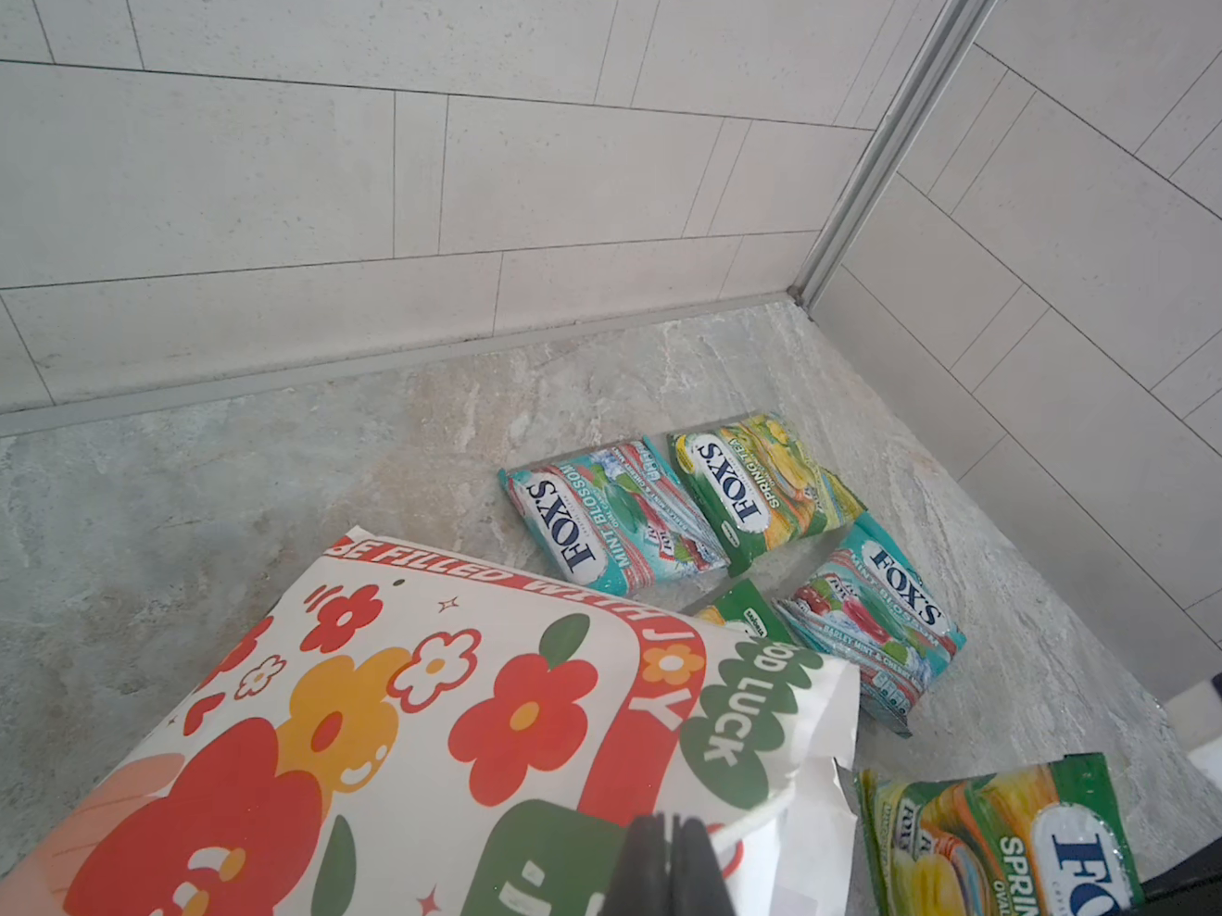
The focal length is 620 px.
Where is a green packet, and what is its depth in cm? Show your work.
Pixel: (1003, 864)
Endpoints: (878, 901), (1137, 881)
Apparent size = √((1137 − 878)² + (901 − 881)²) = 260 px
True size ≈ 14.7 cm
Distance = focal length × true size / apparent size = 620 × 14.7 / 260 = 35.1 cm
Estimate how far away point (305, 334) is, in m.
0.512
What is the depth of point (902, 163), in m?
0.756
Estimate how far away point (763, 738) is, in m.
0.125
